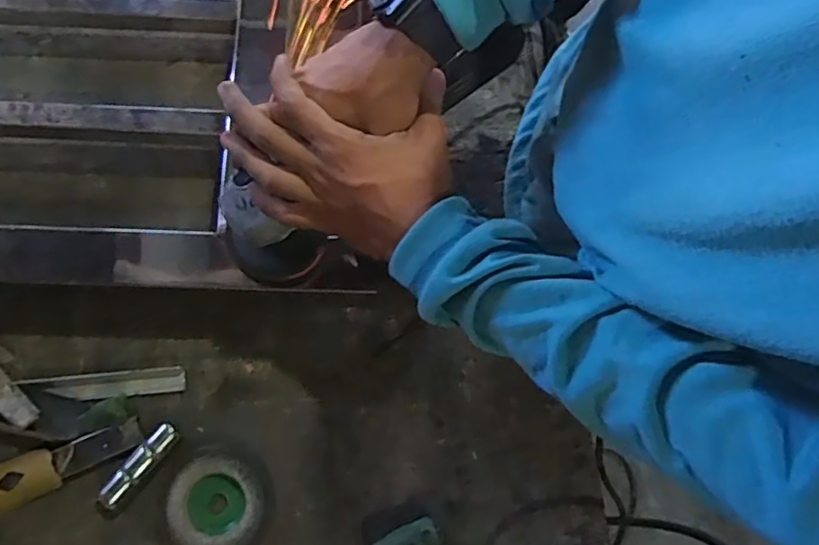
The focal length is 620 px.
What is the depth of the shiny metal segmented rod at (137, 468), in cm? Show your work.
Edge pixels: (175, 427), (99, 510)
True span: about 9.6 cm
Span in pixels = sqrt((175 - 99)^2 + (510 - 427)^2) = 113 px
Distance = focal length * true span / span in pixels = 620 * 9.6 / 113 = 52.7 cm
